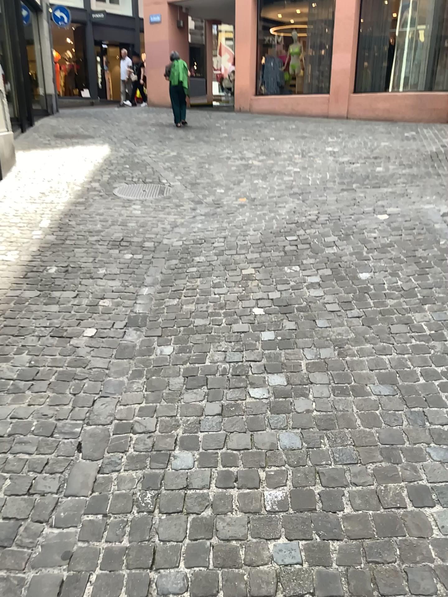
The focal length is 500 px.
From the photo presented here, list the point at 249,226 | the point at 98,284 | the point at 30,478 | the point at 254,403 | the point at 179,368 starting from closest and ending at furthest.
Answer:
the point at 30,478, the point at 254,403, the point at 179,368, the point at 98,284, the point at 249,226

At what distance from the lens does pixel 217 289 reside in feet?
11.2

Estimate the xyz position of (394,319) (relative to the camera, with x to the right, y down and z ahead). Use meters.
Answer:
(0.99, 0.16, 2.87)

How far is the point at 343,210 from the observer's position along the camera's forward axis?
461 centimetres

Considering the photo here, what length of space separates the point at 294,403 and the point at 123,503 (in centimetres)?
86

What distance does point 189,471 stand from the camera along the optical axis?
6.36 ft

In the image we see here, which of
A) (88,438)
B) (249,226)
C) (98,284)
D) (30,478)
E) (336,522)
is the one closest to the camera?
(336,522)

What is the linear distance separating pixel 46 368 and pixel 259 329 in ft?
3.89

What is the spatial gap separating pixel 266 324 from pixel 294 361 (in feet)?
1.40

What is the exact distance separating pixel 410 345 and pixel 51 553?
1.92 meters

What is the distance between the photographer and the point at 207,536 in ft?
5.48

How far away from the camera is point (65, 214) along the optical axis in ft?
16.3

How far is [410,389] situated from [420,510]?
2.26 feet

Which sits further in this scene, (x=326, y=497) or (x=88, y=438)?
(x=88, y=438)

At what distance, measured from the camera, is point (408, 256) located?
3629 mm

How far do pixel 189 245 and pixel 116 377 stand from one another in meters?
1.87

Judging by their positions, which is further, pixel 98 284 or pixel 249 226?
pixel 249 226

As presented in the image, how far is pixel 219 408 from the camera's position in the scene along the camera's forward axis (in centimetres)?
227

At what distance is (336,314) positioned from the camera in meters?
2.97

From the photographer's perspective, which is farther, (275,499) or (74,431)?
(74,431)

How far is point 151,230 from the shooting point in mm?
4520

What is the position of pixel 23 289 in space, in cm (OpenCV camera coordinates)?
(-140, -2, 348)

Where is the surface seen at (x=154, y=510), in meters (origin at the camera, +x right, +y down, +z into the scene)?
(-0.25, 0.78, 1.77)
